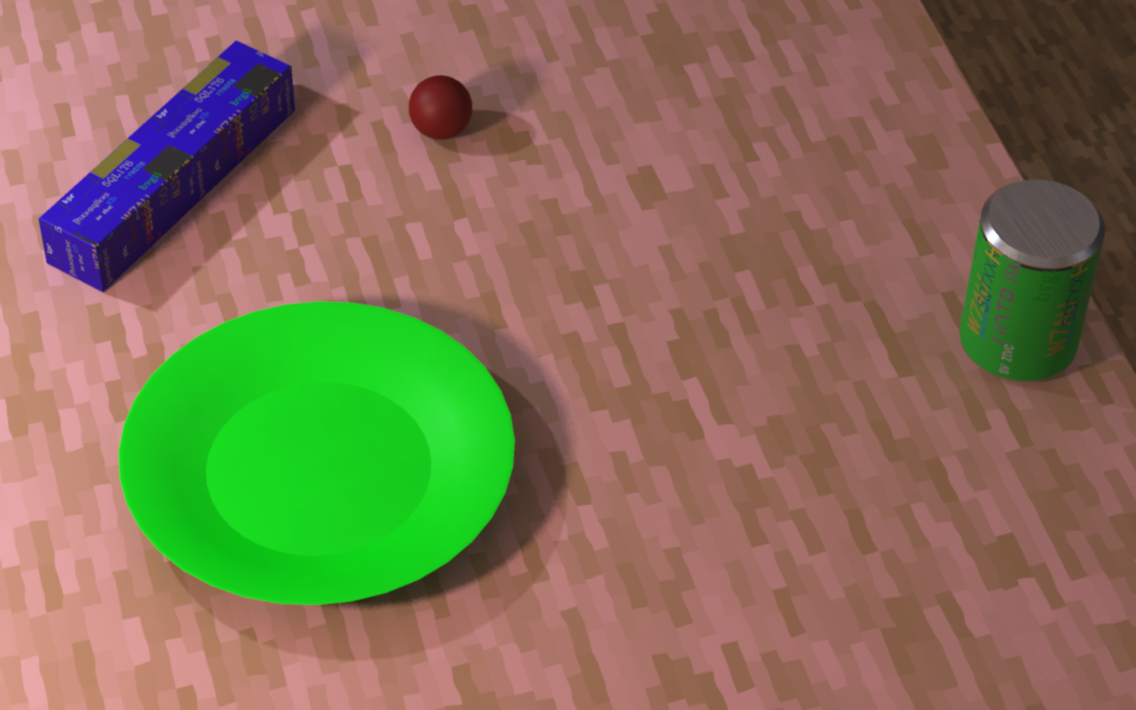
est. distance the spot at <230, 150> to the ball at <440, 107> (metres): 0.14
distance between the spot at <996, 336> and the spot at <1064, 693> (metres): 0.24
estimated depth of the plate at <316, 453> (metres): 1.60
camera-to-spot at <996, 336> distance (metres): 1.63
sensor-to-box at <167, 166> distance (metres): 1.71
the can at <1030, 280> z-depth (metres): 1.58
distance camera to the ball at <440, 107> (metres): 1.76
the spot at <131, 500> observed depth (metres): 1.55
